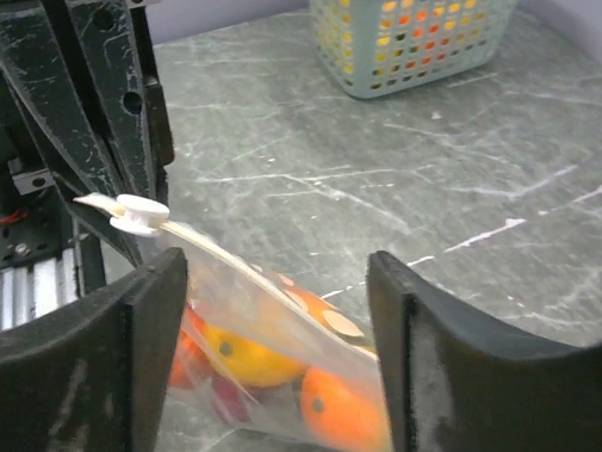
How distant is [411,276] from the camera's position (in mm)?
113

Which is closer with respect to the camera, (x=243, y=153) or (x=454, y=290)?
(x=454, y=290)

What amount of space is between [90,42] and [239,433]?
32.3 cm

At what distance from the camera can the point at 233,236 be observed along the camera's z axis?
1.647 feet

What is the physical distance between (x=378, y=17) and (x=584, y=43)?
0.367m

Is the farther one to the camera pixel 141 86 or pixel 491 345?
pixel 141 86

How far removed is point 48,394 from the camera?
0.062m

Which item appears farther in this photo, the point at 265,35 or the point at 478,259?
the point at 265,35

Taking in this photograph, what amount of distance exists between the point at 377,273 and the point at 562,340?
379 millimetres

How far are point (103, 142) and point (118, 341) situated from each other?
0.125 m

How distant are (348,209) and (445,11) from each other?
255 millimetres

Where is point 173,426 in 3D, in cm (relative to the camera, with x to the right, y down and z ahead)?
(-10.5, 16.5, 39.3)

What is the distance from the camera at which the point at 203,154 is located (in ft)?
1.887

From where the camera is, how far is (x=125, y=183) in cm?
18.9

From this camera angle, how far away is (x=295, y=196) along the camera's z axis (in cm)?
53.1

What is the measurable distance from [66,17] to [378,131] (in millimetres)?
458

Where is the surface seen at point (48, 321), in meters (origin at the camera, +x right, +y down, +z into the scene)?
(-0.047, 0.018, 0.088)

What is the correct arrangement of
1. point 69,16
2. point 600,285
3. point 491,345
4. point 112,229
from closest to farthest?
point 491,345 → point 69,16 → point 112,229 → point 600,285

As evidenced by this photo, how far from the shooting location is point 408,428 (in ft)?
0.282

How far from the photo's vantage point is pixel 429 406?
7.2 cm

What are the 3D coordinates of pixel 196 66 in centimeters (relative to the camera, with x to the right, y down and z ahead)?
(-15.6, -23.8, 68.3)

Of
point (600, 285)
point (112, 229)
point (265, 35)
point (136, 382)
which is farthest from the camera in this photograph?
point (265, 35)

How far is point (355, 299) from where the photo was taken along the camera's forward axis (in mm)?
454
